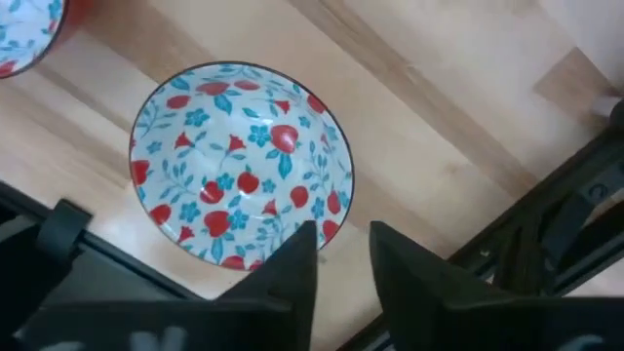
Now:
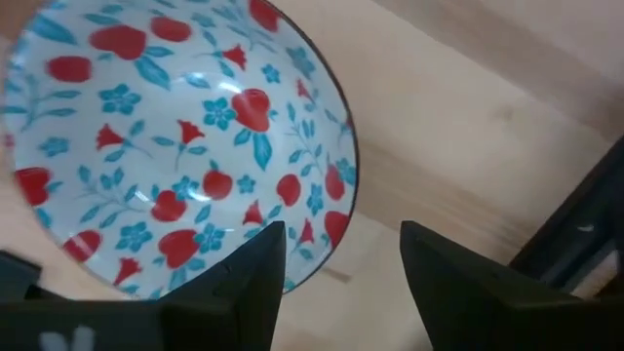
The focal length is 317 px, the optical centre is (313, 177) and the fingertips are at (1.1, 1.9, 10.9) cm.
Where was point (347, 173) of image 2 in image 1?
[344, 200]
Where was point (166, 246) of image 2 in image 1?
[208, 221]
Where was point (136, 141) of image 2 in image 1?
[198, 145]
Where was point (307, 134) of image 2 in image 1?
[320, 164]
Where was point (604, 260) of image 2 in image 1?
[489, 277]
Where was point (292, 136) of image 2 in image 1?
[309, 162]
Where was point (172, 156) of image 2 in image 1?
[219, 157]
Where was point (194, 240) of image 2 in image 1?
[227, 219]
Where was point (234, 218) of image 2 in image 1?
[256, 208]
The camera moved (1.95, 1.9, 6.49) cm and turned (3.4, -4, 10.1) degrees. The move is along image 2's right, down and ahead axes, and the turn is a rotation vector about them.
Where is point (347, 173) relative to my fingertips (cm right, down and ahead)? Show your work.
Match in image 1: (344, 200)
Lens distortion: small
Without the rotation = (344, 200) rotated by (-3.4, 4, -10.1) degrees = (372, 211)
Shift in y = 211 - 173 = 38 px
Pixels from centre = 211 - 177 = 34 px
Depth = (focal length · move down - pixels from centre · move ahead) / shift = (317 · 1.9 - 34 · 6.49) / 38 = (602.3 - 220.66) / 38 = 381.64 / 38 = 10.0 cm
Right of the camera = (x - centre x) · depth / focal length = (347 - 313) · 10.0 / 317 = 1.1 cm
Down from the camera = (y - centre y) · depth / focal length = (173 - 177) · 10.0 / 317 = -0.1 cm
From the fingertips = (right, down, depth) - fingertips = (1.1, -0.1, 10.0) - (1.1, 1.9, 10.9) = (0.0, -2.0, -0.9) cm
Is that point where the fingertips would close? no
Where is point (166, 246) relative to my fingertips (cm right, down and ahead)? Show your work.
Match in image 1: (208, 221)
Lens distortion: small
Without the rotation = (208, 221) rotated by (-3.4, 4, -10.1) degrees = (242, 255)
Shift in x = 242 - 166 = 76 px
Pixels from centre = 242 - 313 = -71 px
Depth = (focal length · move right - pixels from centre · move ahead) / shift = (317 · 1.95 - (-71) · 6.49) / 76 = (618.15 - (-460.79)) / 76 = 1078.94 / 76 = 14.2 cm
Right of the camera = (x - centre x) · depth / focal length = (166 - 313) · 14.2 / 317 = -6.6 cm
Down from the camera = (y - centre y) · depth / focal length = (246 - 177) · 14.2 / 317 = 3.1 cm
From the fingertips = (right, down, depth) - fingertips = (-6.6, 3.1, 14.2) - (1.1, 1.9, 10.9) = (-7.7, 1.2, 3.3) cm
Is that point where the fingertips would close? no
